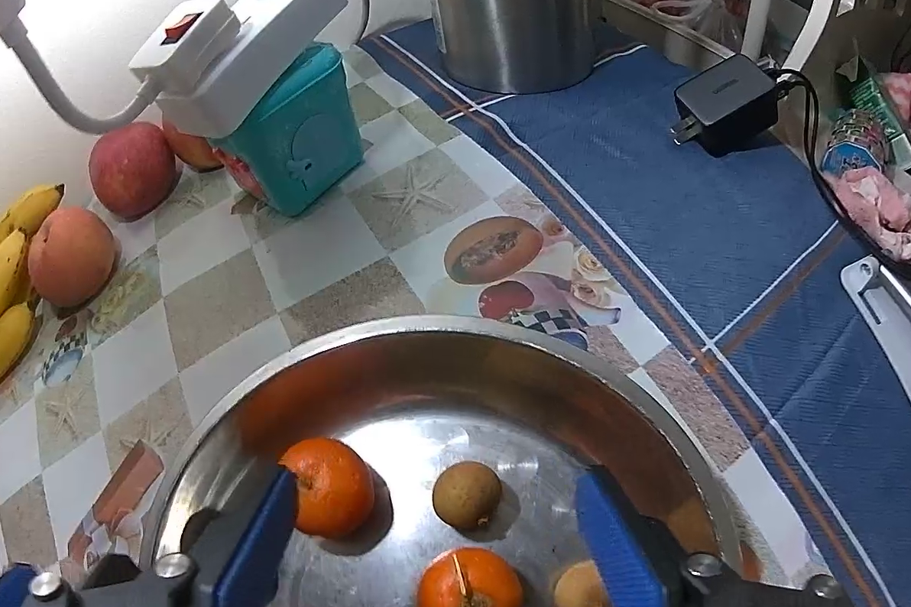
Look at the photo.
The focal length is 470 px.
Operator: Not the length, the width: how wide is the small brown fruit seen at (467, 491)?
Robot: About 0.024 meters.
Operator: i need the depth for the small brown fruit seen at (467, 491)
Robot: About 0.165 meters.
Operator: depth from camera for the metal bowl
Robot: About 0.198 meters.
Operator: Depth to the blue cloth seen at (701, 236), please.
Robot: About 0.225 meters.
